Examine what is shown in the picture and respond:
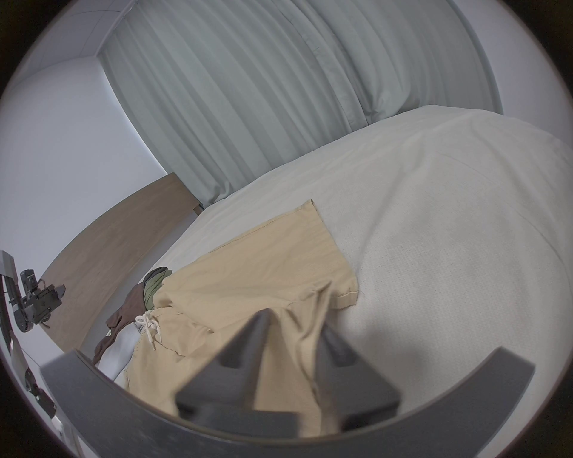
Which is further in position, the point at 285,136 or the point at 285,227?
the point at 285,136

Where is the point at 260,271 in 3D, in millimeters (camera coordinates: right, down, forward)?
(-31, 51, 184)

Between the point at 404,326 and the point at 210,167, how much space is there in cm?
140.6

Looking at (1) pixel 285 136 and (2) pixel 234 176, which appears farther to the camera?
(2) pixel 234 176

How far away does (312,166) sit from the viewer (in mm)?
595

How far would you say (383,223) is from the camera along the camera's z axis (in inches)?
6.75

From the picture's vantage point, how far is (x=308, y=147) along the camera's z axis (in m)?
0.965

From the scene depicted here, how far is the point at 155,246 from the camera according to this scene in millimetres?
882

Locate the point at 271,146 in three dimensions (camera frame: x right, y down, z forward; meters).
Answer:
(-0.100, -0.581, 1.004)

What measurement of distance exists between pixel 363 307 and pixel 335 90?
1097mm

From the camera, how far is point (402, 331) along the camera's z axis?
0.081 metres

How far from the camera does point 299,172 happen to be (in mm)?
611

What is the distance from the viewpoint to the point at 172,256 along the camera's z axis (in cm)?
66.2

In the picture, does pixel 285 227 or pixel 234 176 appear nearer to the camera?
pixel 285 227

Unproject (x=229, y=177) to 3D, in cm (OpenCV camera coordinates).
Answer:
(-45.7, -42.2, 118.0)

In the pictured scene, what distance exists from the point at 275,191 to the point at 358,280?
18.58 inches

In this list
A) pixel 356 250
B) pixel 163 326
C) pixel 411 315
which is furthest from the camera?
pixel 163 326

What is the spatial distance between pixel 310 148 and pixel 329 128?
188 millimetres

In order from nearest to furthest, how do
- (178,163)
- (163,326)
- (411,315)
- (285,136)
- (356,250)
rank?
(411,315)
(356,250)
(163,326)
(285,136)
(178,163)

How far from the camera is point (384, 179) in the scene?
0.805 ft

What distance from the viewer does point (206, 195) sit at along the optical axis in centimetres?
124.8

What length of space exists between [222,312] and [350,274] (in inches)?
4.63

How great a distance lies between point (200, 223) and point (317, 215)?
89.2 centimetres
